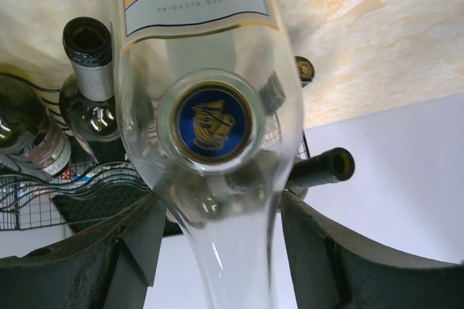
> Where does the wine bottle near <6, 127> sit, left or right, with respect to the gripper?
Left for the wine bottle near <6, 127>.
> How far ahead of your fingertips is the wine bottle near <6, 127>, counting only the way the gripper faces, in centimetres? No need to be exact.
Roughly 10 centimeters.
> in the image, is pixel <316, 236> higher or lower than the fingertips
Pixel <316, 236> is lower in the image.
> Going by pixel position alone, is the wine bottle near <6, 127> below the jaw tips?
No.
